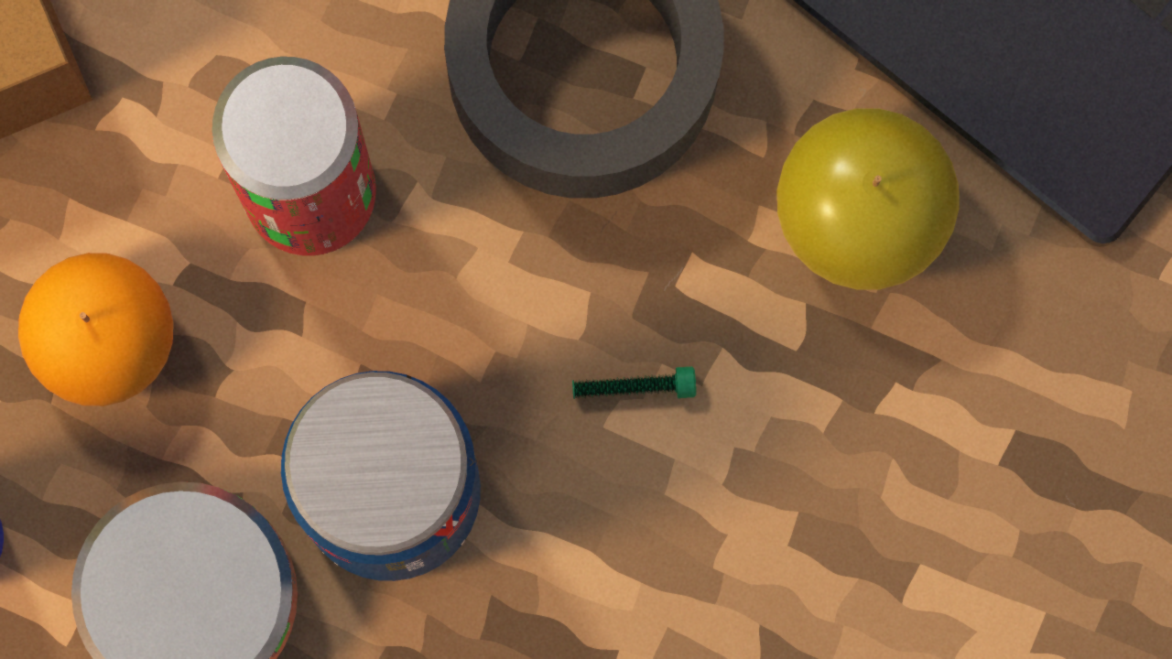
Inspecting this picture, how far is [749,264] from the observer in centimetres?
136.3

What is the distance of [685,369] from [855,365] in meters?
0.07

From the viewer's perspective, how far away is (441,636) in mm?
1341

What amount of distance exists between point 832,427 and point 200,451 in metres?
0.25

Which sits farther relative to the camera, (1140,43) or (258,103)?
(1140,43)

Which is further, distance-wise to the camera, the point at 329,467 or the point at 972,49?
the point at 972,49

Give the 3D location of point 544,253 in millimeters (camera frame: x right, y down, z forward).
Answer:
(-17, -30, 1363)

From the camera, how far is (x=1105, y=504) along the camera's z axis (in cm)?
135.1

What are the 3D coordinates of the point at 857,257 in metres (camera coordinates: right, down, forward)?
(0.104, -0.028, 1.308)

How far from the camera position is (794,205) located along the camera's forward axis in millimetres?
1315

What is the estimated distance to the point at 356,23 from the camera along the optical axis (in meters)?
1.38

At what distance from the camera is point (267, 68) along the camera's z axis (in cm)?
123.6

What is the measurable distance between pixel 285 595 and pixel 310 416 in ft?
0.34

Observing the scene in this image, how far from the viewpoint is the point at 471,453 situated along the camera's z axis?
125.4cm

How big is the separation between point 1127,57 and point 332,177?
34.0cm

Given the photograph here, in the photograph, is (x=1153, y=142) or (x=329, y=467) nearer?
(x=329, y=467)

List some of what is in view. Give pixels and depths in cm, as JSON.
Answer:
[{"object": "can", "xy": [184, 578], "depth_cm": 130.8}, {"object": "bolt", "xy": [643, 384], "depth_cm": 134.6}]

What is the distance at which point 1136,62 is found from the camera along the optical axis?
136.4 cm
